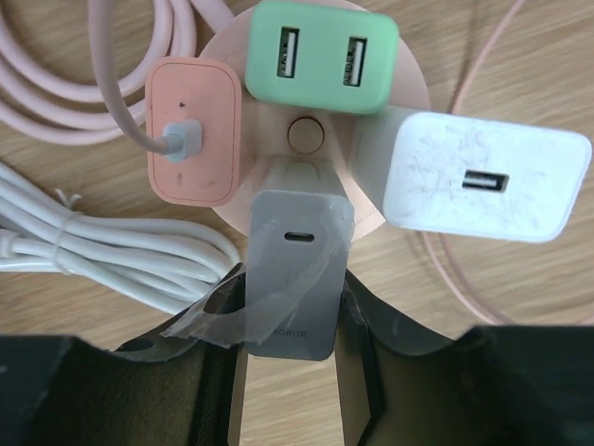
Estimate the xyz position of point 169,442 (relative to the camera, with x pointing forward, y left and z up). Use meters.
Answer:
(0.060, 0.021, -0.035)

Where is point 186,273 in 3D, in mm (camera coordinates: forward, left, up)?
(175, 51, -23)

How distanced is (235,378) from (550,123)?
7.07 inches

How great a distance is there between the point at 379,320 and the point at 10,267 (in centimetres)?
17.7

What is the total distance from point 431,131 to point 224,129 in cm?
5.6

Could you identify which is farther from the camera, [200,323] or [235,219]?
[235,219]

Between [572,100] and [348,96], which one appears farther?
[572,100]

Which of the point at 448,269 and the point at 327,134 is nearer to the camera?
the point at 327,134

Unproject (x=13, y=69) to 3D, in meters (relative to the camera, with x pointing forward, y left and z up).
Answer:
(0.169, 0.127, 0.069)

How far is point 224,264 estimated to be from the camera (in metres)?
0.18

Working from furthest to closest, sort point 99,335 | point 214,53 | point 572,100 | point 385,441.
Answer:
1. point 99,335
2. point 572,100
3. point 214,53
4. point 385,441

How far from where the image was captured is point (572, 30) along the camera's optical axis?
0.537 feet

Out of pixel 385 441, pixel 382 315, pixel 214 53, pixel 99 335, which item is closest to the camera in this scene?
pixel 385 441

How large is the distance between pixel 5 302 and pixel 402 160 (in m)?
0.23

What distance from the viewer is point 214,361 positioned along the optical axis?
0.08 meters

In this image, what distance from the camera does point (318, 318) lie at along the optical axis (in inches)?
4.46

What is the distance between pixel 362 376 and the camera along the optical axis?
7.7 cm

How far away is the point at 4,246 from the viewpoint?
0.556 feet

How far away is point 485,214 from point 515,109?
106 millimetres

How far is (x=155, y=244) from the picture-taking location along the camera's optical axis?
17.1cm

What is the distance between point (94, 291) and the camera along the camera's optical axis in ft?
0.69

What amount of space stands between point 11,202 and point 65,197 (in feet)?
0.07

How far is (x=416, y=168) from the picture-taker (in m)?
0.10
